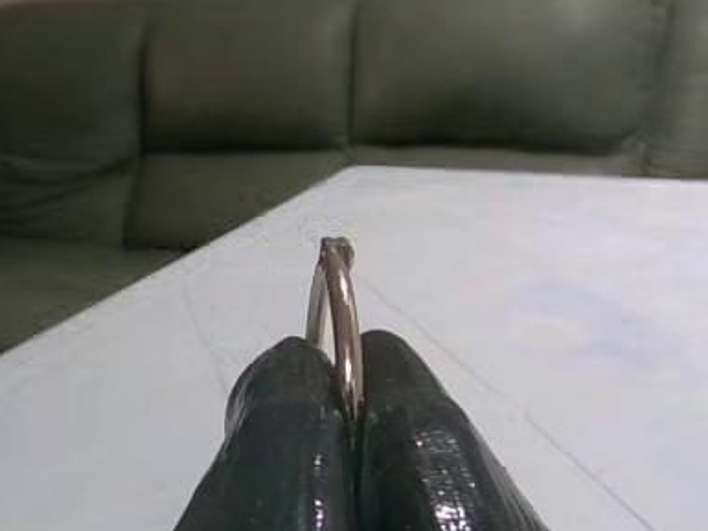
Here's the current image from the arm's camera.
**Question:** From the camera's point of view, how much farther is the surface at (124,522) than the surface at (420,384) in cm?
**Answer:** about 14.9 cm

